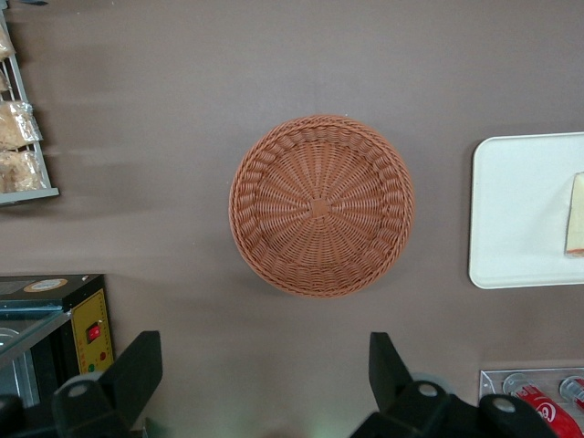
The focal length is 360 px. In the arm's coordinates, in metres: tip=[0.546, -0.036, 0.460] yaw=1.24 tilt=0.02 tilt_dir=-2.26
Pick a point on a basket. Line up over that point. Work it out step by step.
Basket: at (321, 206)
Spot straight below the gripper: (291, 213)
Error right in the picture ≈ 0.051 m
Error up in the picture ≈ 0.011 m
Picture right, in the arm's axes = (cos(yaw), sin(yaw)) = (cos(1.24), sin(1.24)) = (0.325, 0.946)
Picture up, in the arm's axes = (-sin(yaw), cos(yaw)) = (-0.946, 0.325)
Move = error right × picture right + error up × picture up = 0.051 × (0.325, 0.946) + 0.011 × (-0.946, 0.325) = (0.006, 0.052) m
New position = tip + move = (0.546, -0.036) + (0.006, 0.052) = (0.552, 0.016) m
Distance to move = √(0.006² + 0.052²) = 0.052 m
Lined up already (within 0.02 m)? 0.052 ≥ 0.02, so no
